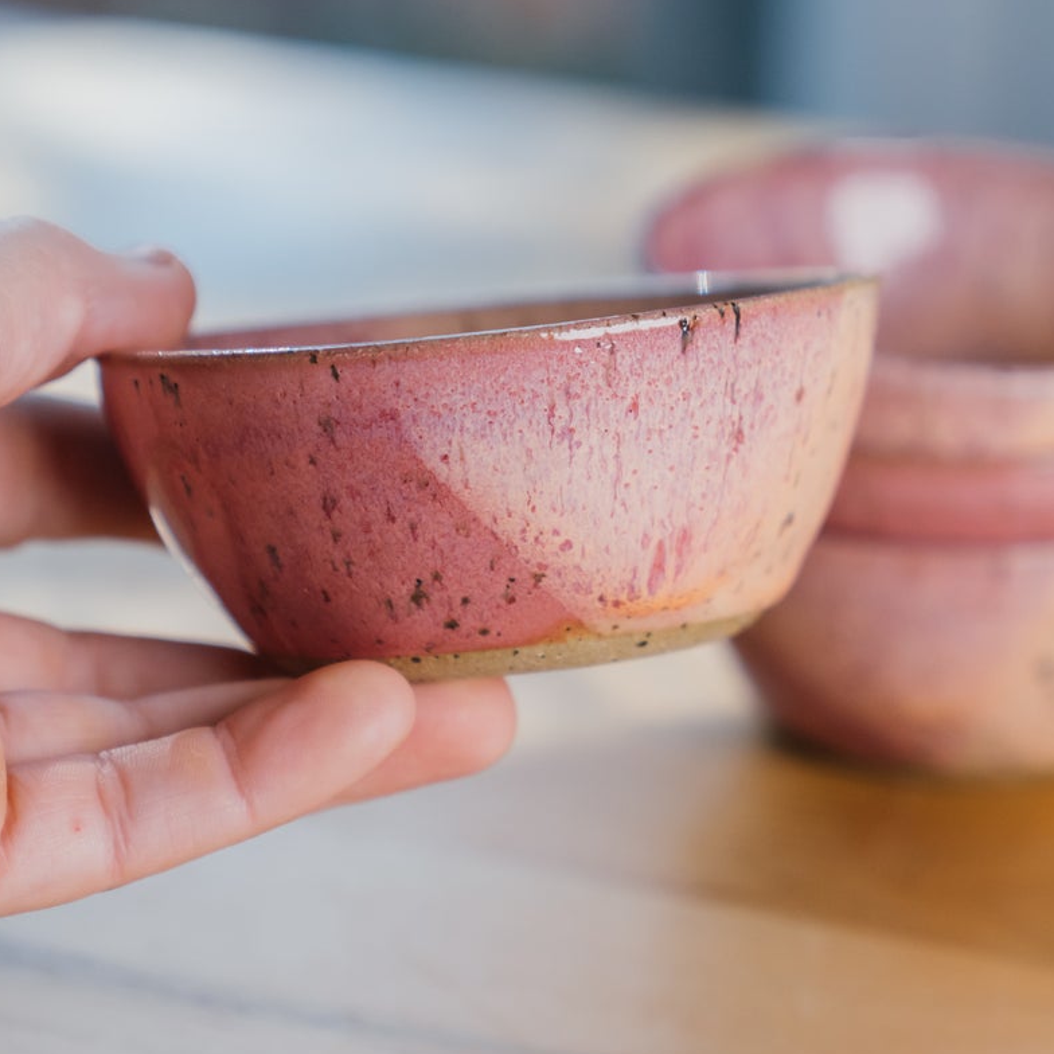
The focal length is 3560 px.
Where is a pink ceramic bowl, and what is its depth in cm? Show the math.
Pixel: (503, 468)
Opposite edges: (153, 503), (853, 428)
Span in pixels = sqrt((853 - 153)^2 + (503 - 428)^2) = 704 px
Real span ≈ 10.0 cm
Distance = focal length * real span / span in pixels = 3560 * 10.0 / 704 = 50.6 cm
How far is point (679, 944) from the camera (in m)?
0.572
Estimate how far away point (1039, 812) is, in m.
0.603
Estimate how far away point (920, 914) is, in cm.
57.6
